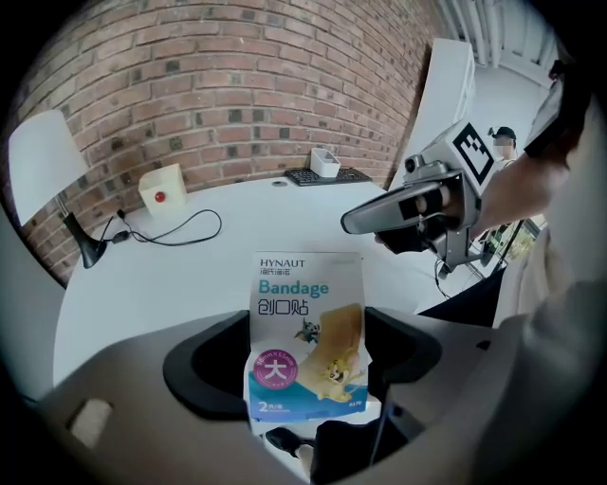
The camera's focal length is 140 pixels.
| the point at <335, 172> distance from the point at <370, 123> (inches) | 16.6 |
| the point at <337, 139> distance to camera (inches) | 23.5 |
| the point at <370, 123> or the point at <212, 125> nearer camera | point at <212, 125> |
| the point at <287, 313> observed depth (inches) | 4.0 |
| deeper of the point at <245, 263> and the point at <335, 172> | point at <335, 172> |
